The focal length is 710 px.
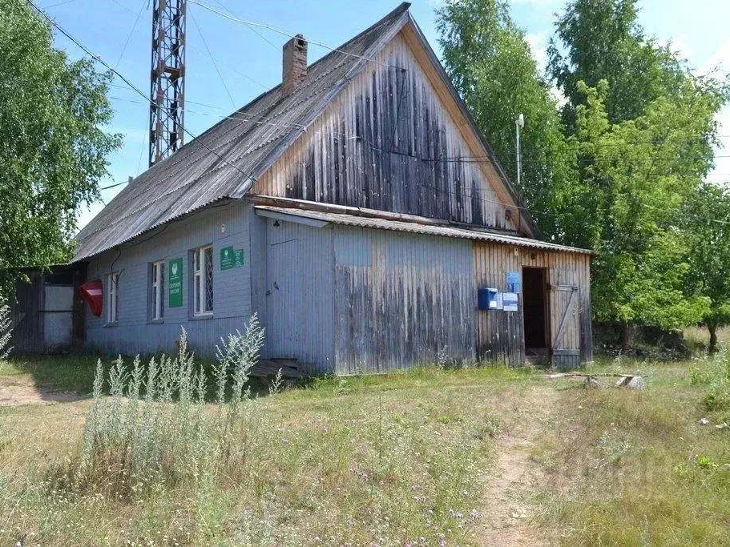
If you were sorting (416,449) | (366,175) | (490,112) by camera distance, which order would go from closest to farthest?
(416,449) → (366,175) → (490,112)

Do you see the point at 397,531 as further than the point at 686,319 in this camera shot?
No

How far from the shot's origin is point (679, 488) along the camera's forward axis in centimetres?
597

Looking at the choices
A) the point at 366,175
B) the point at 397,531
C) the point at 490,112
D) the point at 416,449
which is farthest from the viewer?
the point at 490,112

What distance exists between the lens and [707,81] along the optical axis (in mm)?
27065

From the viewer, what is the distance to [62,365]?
16.0 meters

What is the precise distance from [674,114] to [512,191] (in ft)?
20.0

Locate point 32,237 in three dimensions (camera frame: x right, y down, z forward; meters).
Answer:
(-8.67, -0.94, 18.31)

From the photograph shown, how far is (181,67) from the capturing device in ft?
85.5

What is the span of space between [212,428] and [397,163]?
1070cm

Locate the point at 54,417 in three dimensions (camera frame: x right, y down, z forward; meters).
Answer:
(-3.82, 1.77, 8.63)

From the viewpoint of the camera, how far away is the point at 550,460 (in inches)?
278

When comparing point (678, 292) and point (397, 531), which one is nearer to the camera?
point (397, 531)

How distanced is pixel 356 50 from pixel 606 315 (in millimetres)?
9188

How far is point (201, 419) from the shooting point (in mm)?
5506

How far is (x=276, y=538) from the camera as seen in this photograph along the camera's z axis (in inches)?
188

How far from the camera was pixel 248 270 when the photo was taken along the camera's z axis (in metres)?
13.1

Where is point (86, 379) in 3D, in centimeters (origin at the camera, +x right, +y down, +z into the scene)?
(-525, 199, 1324)

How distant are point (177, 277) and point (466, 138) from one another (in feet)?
24.7

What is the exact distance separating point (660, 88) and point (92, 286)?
21.2m

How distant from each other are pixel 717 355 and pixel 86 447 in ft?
28.0

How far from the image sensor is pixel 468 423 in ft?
25.9

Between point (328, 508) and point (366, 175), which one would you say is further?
point (366, 175)
